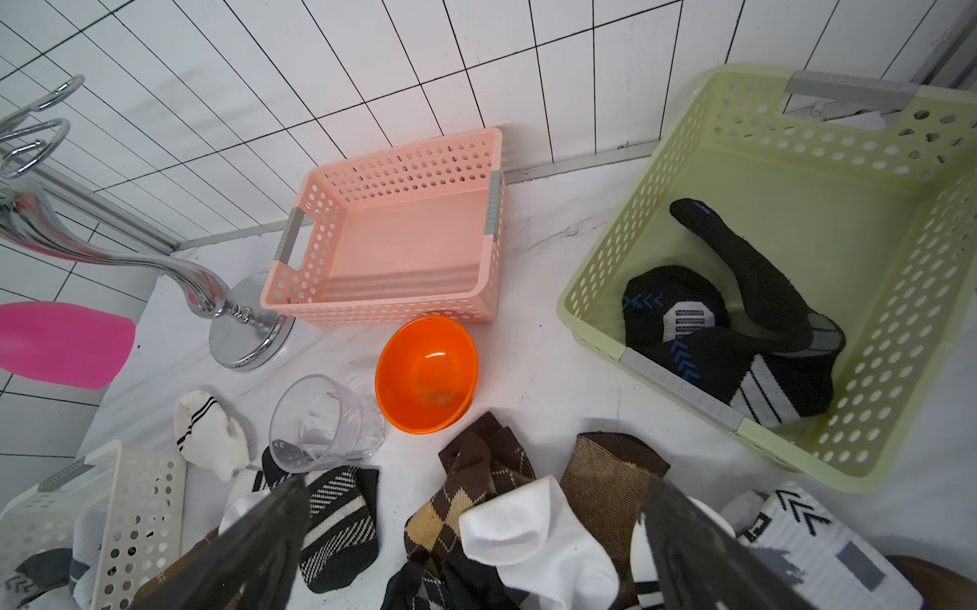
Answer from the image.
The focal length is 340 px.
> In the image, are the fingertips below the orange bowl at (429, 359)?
yes
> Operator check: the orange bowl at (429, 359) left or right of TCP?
left
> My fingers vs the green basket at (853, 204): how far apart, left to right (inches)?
right: 13.9
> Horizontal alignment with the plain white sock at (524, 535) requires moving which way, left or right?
right
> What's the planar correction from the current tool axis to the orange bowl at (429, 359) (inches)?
left: 2.1, then down: 5.2
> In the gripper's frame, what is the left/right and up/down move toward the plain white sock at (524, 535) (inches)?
right: 1.4, then down: 7.0
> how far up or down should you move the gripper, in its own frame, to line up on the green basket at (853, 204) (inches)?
up: 0.9
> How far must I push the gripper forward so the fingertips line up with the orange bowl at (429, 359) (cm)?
25.3
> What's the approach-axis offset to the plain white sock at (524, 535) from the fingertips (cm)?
9.9
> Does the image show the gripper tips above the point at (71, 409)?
no
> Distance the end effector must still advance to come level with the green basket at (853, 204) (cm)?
26.6
